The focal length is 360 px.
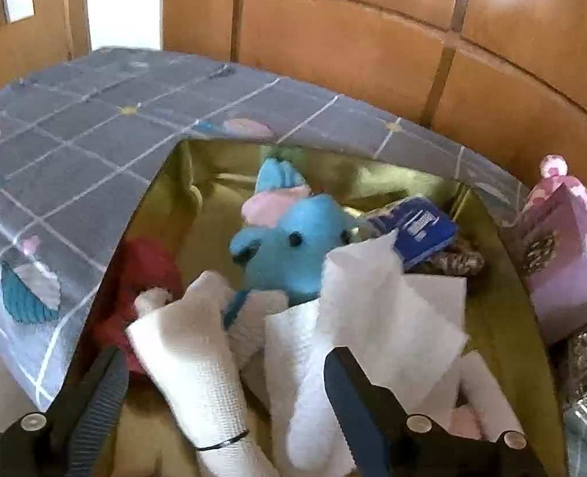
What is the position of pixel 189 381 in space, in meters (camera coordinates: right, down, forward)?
(-0.039, 0.056, 0.126)

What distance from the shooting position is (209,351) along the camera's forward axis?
133 mm

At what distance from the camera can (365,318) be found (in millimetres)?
142

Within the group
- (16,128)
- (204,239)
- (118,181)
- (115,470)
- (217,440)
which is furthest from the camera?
(16,128)

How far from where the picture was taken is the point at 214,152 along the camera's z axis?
303 millimetres

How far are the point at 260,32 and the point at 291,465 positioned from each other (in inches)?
26.39

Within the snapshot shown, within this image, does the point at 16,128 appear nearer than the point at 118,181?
No

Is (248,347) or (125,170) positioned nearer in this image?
(248,347)

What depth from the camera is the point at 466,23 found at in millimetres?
419

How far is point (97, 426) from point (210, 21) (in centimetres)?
74.8

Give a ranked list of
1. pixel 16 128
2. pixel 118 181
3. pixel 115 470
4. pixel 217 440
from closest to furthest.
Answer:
1. pixel 217 440
2. pixel 115 470
3. pixel 118 181
4. pixel 16 128

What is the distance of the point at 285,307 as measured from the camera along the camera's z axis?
18.3cm

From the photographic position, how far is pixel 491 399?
156 millimetres

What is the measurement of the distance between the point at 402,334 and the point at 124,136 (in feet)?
1.23

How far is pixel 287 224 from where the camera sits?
0.21m

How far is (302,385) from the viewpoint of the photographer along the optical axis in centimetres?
14.1

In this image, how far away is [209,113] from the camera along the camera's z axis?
17.34 inches

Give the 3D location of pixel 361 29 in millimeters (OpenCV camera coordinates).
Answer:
(126, -340, 507)

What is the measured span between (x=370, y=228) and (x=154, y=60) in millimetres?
571

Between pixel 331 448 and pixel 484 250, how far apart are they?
0.739 ft

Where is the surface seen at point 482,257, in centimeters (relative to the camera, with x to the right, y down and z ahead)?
(16.6, 1.4, 27.8)

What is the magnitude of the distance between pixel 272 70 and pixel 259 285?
54.6 centimetres

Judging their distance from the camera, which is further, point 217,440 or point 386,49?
point 386,49
